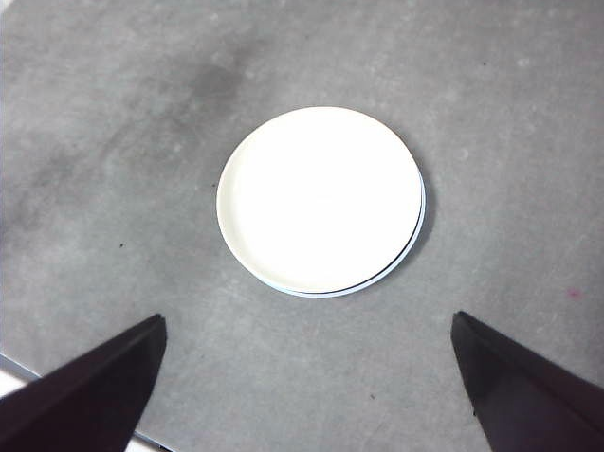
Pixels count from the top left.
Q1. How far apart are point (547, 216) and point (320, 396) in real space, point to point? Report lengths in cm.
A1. Approx. 27 centimeters.

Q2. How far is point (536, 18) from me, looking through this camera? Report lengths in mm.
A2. Approx. 501 millimeters.

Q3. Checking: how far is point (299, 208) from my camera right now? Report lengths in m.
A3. Approx. 0.45 meters.

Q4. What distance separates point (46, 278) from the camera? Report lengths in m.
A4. Approx. 0.49 meters.

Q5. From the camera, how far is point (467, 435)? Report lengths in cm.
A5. Approx. 34 centimeters.

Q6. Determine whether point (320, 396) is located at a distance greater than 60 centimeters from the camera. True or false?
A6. False.

